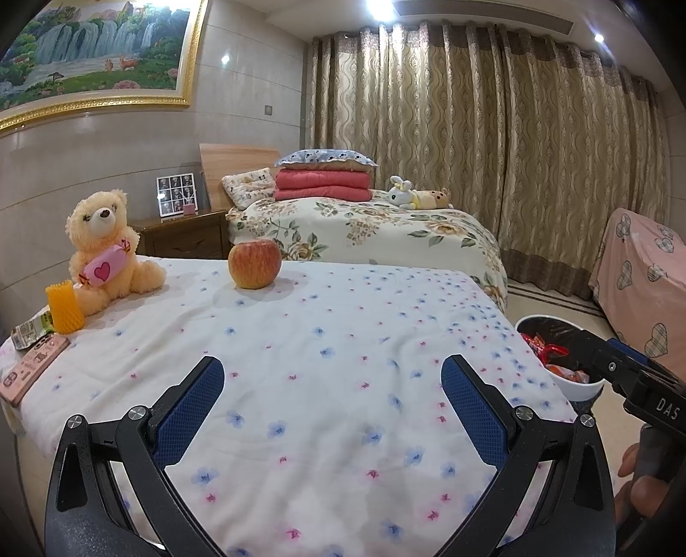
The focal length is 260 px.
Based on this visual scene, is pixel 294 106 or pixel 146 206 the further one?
pixel 294 106

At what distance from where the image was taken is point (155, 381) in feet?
0.695

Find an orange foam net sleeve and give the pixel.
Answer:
[64,309]

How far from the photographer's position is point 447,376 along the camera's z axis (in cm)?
9.7

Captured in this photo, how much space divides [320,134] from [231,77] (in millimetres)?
1013

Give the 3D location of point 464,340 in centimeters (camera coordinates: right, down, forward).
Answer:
(16.6, 7.3, 29.2)

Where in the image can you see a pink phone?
[32,369]

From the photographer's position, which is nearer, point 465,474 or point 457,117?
point 465,474

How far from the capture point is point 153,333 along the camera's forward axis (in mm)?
285

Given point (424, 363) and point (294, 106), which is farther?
point (294, 106)

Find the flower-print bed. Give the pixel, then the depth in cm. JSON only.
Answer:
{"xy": [343, 343], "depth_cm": 29.6}

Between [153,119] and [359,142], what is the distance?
65.04 inches

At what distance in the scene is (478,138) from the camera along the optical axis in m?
1.548

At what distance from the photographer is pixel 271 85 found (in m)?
1.804

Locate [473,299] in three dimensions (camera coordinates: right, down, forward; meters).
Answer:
(0.237, 0.029, 0.394)

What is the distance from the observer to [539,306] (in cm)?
136.7

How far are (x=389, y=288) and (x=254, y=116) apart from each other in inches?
80.14

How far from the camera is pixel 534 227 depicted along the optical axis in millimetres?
1558

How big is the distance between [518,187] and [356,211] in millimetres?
1382

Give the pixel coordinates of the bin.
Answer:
(579, 388)

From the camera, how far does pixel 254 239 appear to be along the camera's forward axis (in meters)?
1.378
